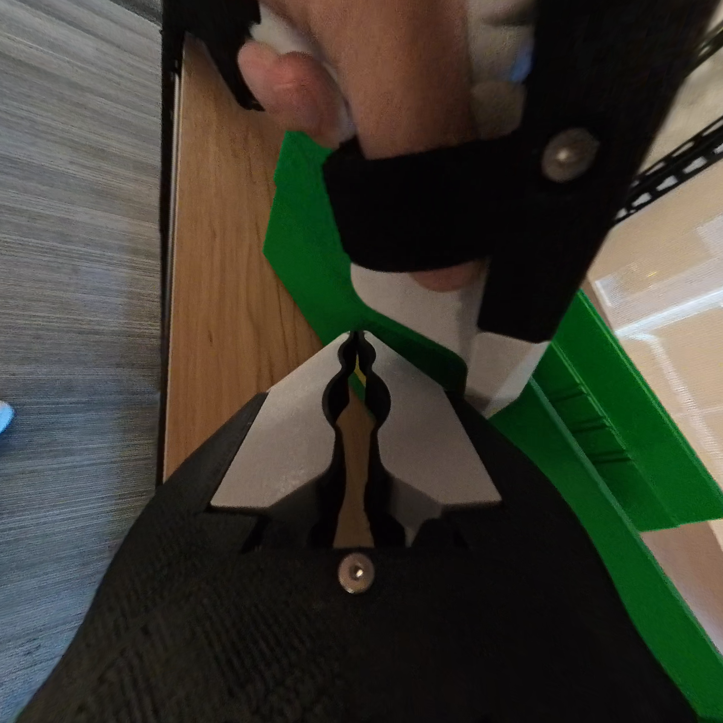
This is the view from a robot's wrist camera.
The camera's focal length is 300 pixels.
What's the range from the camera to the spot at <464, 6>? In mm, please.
roughly 44 mm

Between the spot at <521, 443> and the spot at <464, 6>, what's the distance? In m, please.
roughly 0.116 m

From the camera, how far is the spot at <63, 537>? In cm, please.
roughly 89.1 cm

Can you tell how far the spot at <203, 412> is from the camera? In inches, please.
roughly 5.5 in

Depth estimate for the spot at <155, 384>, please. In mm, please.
roughly 1161 mm

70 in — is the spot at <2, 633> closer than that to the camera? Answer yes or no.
yes

